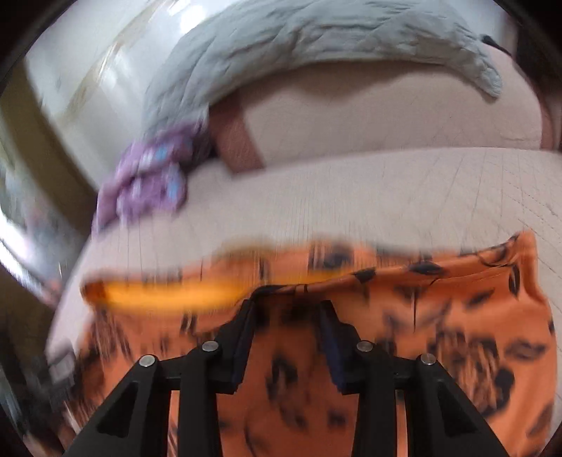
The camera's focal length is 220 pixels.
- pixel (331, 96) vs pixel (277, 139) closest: pixel (331, 96)
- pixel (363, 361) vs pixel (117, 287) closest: pixel (363, 361)
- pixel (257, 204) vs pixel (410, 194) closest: pixel (410, 194)
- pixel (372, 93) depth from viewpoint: 0.240 metres
